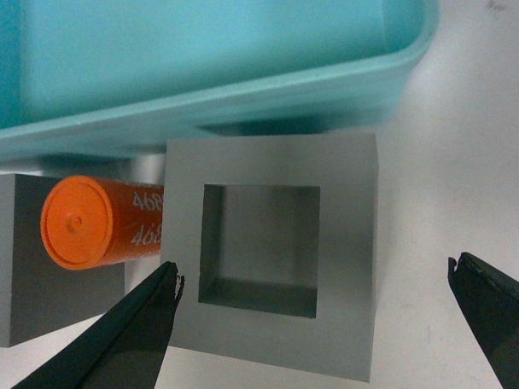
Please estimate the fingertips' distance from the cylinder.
~4.7 inches
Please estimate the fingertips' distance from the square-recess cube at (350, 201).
~1.5 inches
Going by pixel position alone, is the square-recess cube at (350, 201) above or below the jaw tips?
above
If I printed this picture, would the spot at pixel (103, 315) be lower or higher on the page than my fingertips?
lower
